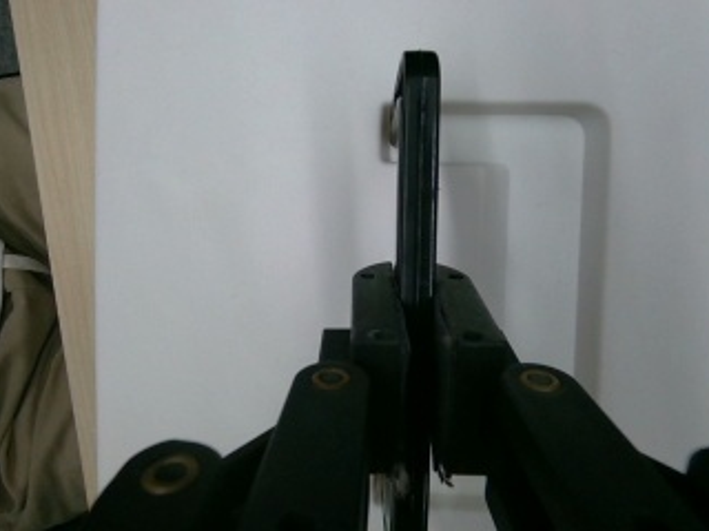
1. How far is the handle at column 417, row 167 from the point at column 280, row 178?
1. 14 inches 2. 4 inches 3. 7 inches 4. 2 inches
2. 4 inches
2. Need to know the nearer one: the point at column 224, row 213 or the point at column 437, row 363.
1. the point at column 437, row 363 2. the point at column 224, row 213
1. the point at column 437, row 363
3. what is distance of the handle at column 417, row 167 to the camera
3 inches
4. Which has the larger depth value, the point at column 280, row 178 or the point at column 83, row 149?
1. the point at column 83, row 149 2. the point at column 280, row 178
1. the point at column 83, row 149
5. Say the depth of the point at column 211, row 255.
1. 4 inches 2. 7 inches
2. 7 inches
